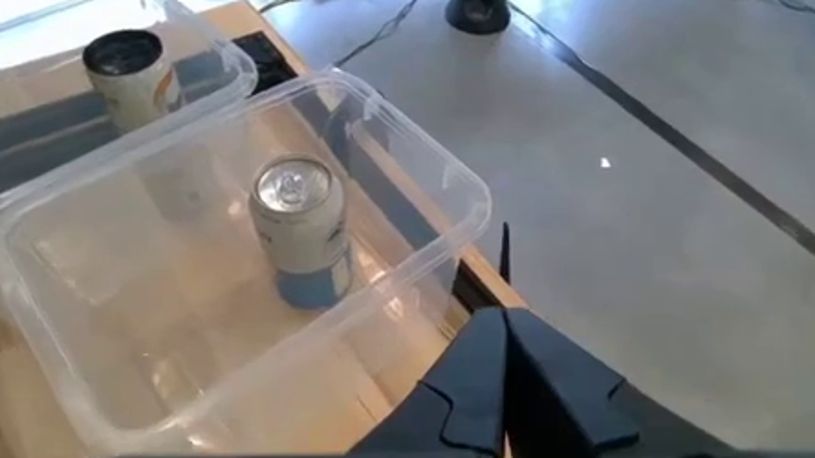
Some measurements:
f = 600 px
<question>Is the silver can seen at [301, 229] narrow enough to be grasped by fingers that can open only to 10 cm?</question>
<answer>yes</answer>
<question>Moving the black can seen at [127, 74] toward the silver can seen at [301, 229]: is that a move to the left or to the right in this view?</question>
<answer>right</answer>
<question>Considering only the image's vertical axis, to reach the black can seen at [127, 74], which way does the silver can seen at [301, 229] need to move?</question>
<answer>up</answer>
